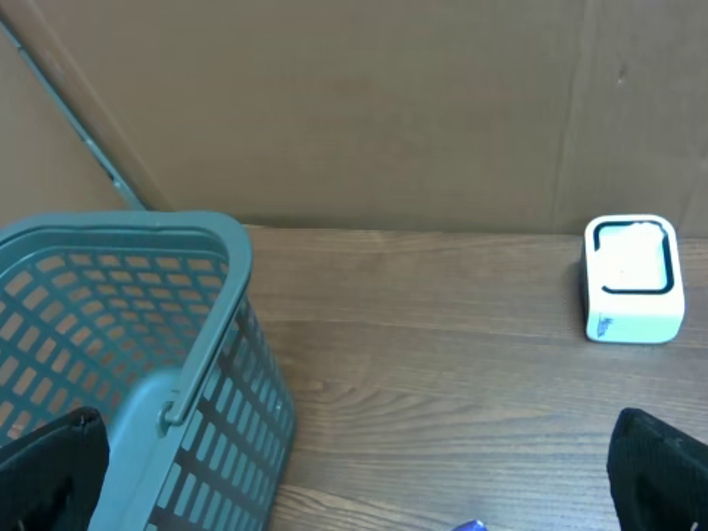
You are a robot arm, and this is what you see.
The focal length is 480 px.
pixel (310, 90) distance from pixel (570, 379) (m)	0.45
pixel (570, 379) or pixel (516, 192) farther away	pixel (516, 192)
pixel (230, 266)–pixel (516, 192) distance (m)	0.42
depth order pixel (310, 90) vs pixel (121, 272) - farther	pixel (310, 90)
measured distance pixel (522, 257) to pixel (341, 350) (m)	0.27
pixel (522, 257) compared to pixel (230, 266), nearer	pixel (230, 266)
